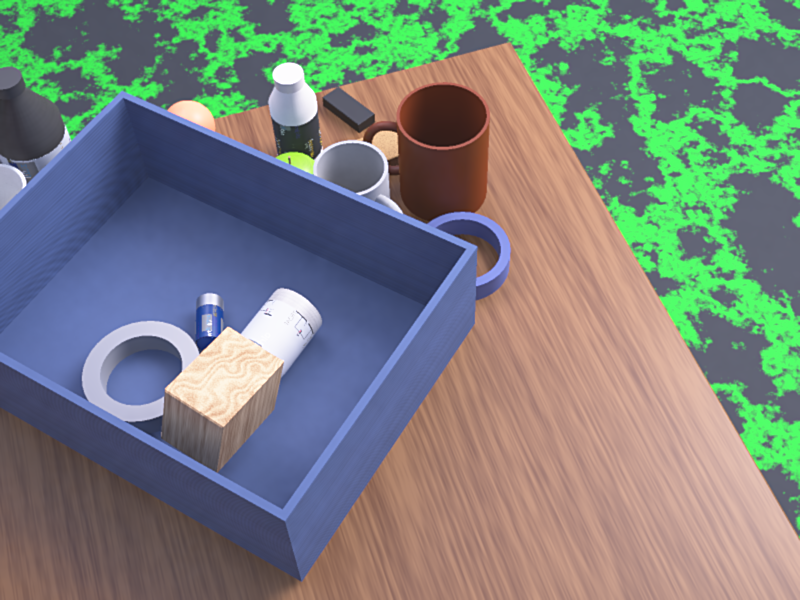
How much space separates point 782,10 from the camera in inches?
91.23

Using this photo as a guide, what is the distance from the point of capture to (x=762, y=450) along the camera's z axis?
1.742 m

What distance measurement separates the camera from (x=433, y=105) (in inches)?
45.44

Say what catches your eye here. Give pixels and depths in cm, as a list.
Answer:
- block (348, 109): 125.0 cm

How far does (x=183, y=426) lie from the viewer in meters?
0.929

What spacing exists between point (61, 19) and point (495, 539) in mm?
1799

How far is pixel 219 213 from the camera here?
46.63 inches

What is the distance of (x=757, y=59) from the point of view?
2.237 m

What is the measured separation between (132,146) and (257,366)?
346mm

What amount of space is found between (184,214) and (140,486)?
12.31 inches

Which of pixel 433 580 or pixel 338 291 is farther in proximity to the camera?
pixel 338 291

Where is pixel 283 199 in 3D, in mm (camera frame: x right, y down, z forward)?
(-113, -97, 1102)

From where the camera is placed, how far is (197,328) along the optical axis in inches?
42.31

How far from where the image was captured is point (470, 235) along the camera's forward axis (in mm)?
1160

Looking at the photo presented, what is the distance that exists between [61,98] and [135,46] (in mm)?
192

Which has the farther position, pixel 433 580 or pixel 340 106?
pixel 340 106

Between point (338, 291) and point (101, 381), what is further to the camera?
point (338, 291)

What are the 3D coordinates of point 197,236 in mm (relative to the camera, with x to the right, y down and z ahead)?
(-208, -65, 1168)
